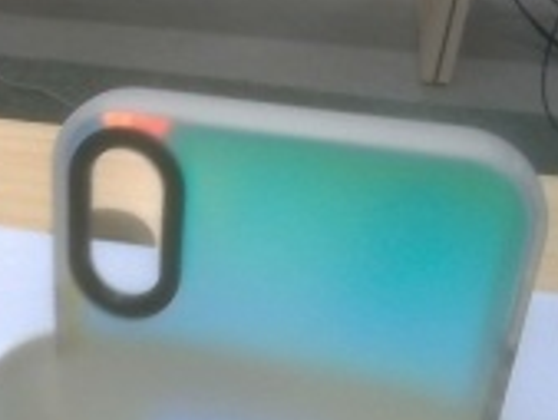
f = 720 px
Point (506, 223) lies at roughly 11.1 centimeters from the camera.
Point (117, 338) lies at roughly 12.5 centimeters from the camera.
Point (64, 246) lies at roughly 11.5 centimeters from the camera.
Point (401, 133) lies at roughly 10.7 centimeters from the camera.
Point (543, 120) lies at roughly 154.0 centimeters from the camera.
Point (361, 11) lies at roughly 184.8 centimeters from the camera.
